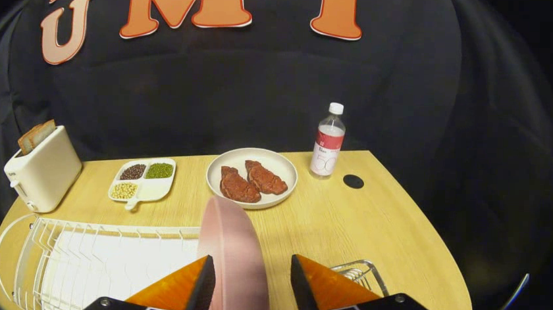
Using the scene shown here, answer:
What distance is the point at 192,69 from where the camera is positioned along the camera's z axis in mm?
482

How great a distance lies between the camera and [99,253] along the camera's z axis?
0.23 m

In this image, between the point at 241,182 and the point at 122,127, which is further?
the point at 122,127

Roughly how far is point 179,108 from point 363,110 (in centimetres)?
54.1

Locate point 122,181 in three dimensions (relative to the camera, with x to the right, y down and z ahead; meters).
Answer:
(-0.351, 0.064, 0.398)

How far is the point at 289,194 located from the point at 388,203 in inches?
9.35

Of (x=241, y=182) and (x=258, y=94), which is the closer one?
(x=241, y=182)

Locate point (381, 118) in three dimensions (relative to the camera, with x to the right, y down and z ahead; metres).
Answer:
(0.349, -0.143, 0.647)

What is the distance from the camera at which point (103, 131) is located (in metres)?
0.52

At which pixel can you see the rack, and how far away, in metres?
(87,259), 0.211 metres

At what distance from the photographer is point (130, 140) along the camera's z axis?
562 mm

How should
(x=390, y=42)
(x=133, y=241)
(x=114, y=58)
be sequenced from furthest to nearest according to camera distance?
(x=390, y=42)
(x=114, y=58)
(x=133, y=241)

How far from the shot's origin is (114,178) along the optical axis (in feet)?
1.40

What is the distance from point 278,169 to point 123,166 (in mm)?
399

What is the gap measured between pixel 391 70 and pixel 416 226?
0.51 meters

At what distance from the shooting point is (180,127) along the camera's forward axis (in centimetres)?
57.2

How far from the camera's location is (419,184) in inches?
30.23

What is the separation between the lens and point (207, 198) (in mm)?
409
